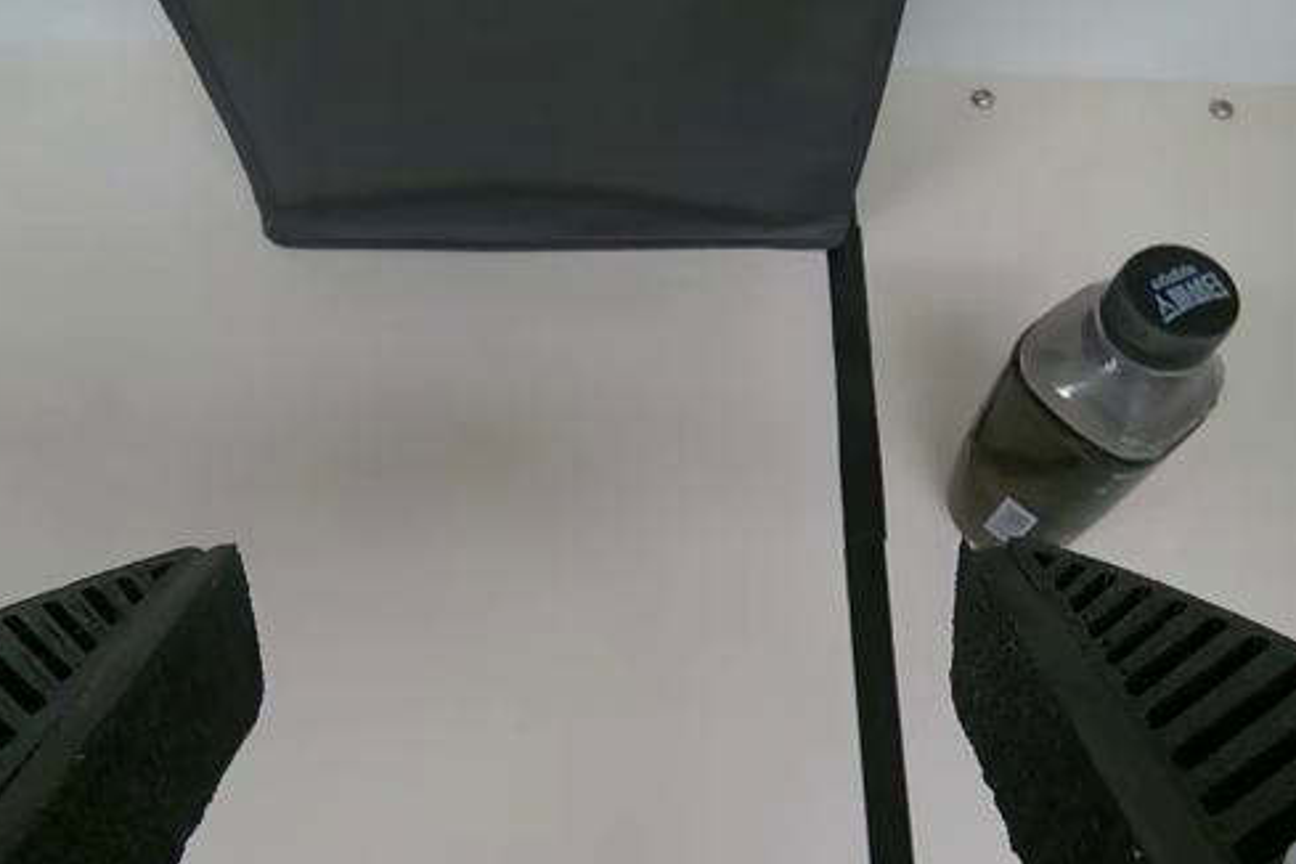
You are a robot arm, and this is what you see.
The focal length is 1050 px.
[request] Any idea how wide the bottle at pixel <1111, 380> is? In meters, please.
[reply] Something like 0.065 meters.
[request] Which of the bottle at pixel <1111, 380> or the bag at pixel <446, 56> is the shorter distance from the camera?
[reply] Pretty sure it's the bottle.
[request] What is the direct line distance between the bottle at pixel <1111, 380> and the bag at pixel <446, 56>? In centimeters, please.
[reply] Straight line: 28.5 centimeters.
